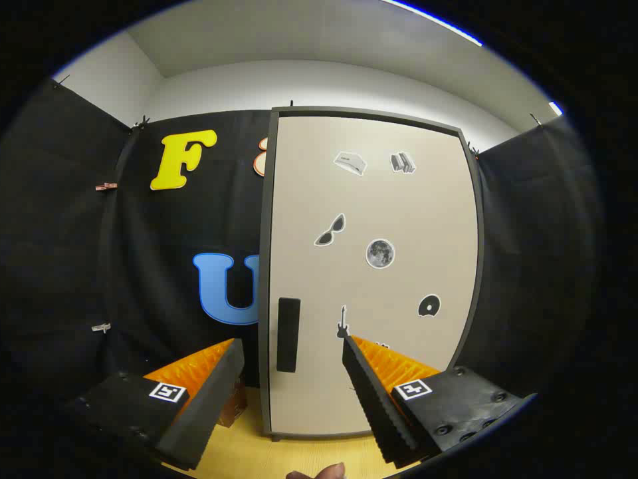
- What's the range from the camera to the surface at (x=335, y=341)?
- Approximately 32.2 cm
- The dark vertical handle @ (x=288, y=334) — depth?
- Approximately 32.1 cm
- The tall cabinet @ (x=374, y=266) to the dark vertical handle @ (x=288, y=334), how far?
- Approximately 18.5 cm
- I'd like the distance from the camera to the tall cabinet @ (x=374, y=266).
- Approximately 32.4 cm
- Range to the surface at (x=375, y=243)?
- Approximately 32.4 cm
